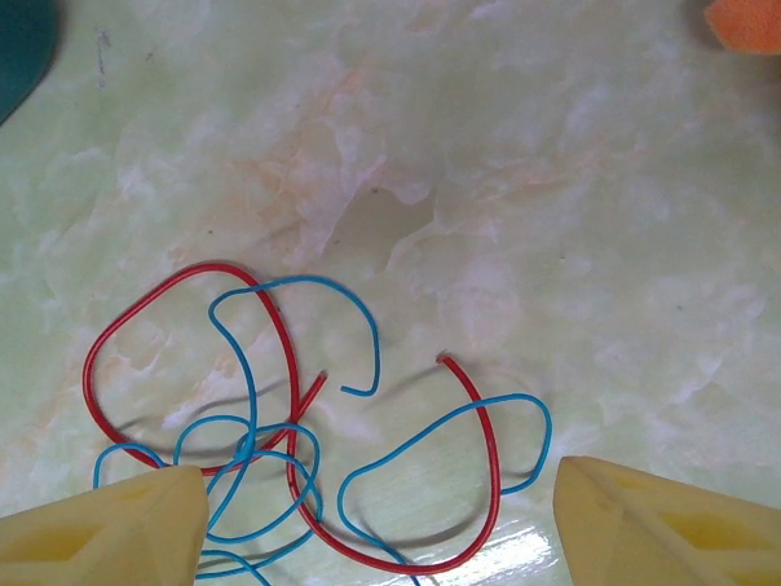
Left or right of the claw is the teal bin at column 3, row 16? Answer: Left
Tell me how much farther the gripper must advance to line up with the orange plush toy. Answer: 4.5 inches
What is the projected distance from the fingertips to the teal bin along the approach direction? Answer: 5.6 inches
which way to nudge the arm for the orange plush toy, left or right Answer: Right
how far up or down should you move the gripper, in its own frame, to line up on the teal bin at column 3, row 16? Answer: Up: 3.4 inches
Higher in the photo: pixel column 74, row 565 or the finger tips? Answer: The finger tips
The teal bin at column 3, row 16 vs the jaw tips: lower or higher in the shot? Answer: Higher
